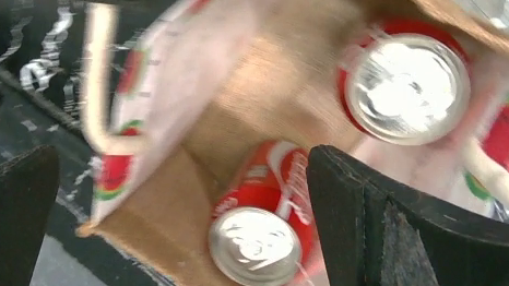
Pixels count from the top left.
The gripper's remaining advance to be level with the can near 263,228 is 21 mm.
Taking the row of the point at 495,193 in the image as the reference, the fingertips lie above it.
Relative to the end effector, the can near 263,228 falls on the right.
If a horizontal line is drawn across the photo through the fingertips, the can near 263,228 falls below it.
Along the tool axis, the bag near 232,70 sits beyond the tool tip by 159 mm.
